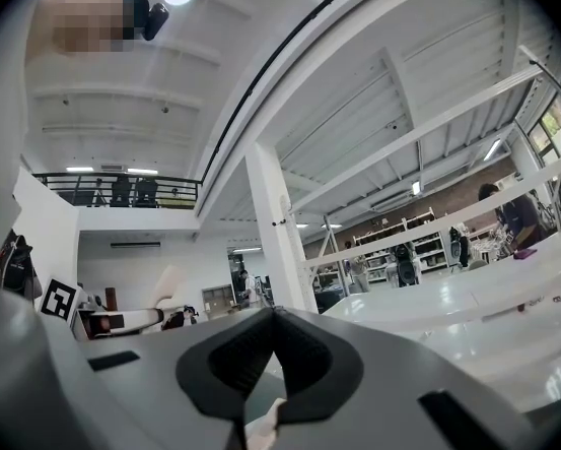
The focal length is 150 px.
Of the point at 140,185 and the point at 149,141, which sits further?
the point at 149,141

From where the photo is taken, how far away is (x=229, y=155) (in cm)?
181.2

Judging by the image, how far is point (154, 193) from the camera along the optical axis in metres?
3.116

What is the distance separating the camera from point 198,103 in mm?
3546

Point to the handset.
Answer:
[165, 282]

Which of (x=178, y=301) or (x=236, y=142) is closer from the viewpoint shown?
(x=236, y=142)

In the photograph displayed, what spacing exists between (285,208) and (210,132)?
3665mm

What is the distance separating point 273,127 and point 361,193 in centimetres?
97.5

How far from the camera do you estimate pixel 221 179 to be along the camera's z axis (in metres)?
2.024

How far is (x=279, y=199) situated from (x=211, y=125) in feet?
11.642

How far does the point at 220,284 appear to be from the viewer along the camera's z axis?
4042 mm

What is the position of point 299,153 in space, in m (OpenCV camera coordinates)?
(0.279, -1.018, 2.100)

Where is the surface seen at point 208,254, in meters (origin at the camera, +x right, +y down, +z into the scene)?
(-2.092, 0.845, 4.147)

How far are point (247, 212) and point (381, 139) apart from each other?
3.054m

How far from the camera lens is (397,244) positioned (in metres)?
0.627

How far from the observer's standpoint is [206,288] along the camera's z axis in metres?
3.742

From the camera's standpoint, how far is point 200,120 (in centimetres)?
384.7

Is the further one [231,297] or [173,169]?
[173,169]
